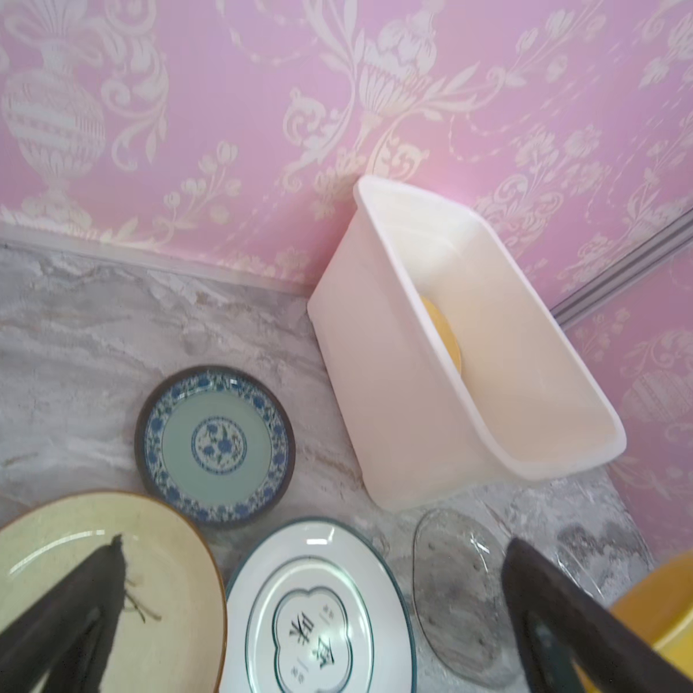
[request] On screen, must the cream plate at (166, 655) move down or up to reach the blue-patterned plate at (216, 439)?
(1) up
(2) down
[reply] (1)
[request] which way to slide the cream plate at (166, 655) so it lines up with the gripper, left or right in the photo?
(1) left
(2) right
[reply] (2)
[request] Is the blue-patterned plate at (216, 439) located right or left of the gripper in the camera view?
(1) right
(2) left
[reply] (2)
